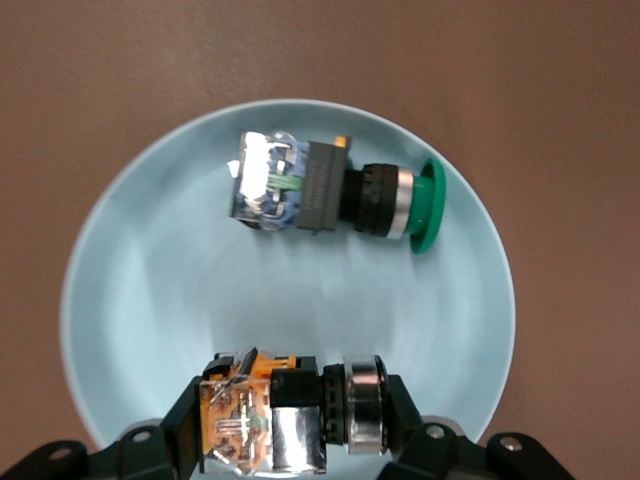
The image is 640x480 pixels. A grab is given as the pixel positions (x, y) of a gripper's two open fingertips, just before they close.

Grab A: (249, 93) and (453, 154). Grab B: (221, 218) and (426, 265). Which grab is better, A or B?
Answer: B

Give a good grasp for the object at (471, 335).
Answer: [[298, 257], [304, 81]]

